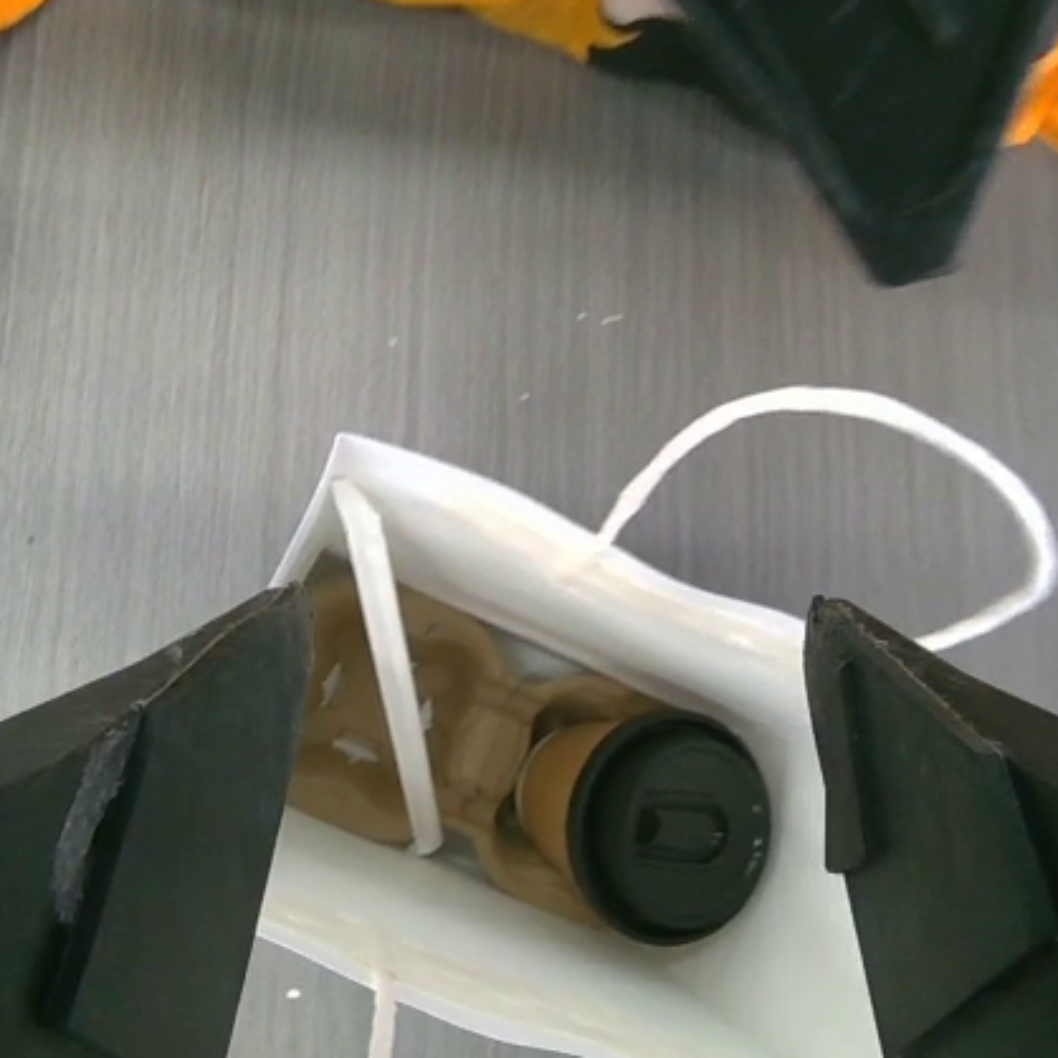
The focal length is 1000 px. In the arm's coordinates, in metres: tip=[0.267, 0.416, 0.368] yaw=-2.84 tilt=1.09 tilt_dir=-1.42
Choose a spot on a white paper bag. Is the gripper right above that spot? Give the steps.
White paper bag: pixel (753, 1016)
Going straight down, the gripper lands at: (408, 657)
Offset right in the picture ≈ 0.121 m
Offset up in the picture ≈ -0.119 m
Picture right, in the arm's axes = (cos(yaw), sin(yaw)) = (cos(-2.84), sin(-2.84)) = (-0.955, -0.297)
Picture up, in the arm's axes = (-sin(yaw), cos(yaw)) = (0.297, -0.955)
Move = offset right × picture right + offset up × picture up = 0.121 × (-0.955, -0.297) + (-0.119) × (0.297, -0.955) = (-0.151, 0.078) m
Goal = tip + move = (0.267, 0.416) + (-0.151, 0.078) = (0.116, 0.494) m
Distance to move = √((-0.151)² + 0.078²) = 0.170 m
Lined up (within 0.02 m)? 0.170 ≥ 0.02, so no
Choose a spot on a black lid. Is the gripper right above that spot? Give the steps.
Black lid: pixel (666, 808)
Going straight down, the gripper lands at: (408, 657)
Offset right in the picture ≈ 0.102 m
Offset up in the picture ≈ -0.054 m
Picture right, in the arm's axes = (cos(yaw), sin(yaw)) = (cos(-2.84), sin(-2.84)) = (-0.955, -0.297)
Picture up, in the arm's axes = (-sin(yaw), cos(yaw)) = (0.297, -0.955)
Move = offset right × picture right + offset up × picture up = 0.102 × (-0.955, -0.297) + (-0.054) × (0.297, -0.955) = (-0.113, 0.021) m
Goal = tip + move = (0.267, 0.416) + (-0.113, 0.021) = (0.154, 0.437) m
Distance to move = √((-0.113)² + 0.021²) = 0.115 m
Lined up (within 0.02 m)? 0.115 ≥ 0.02, so no
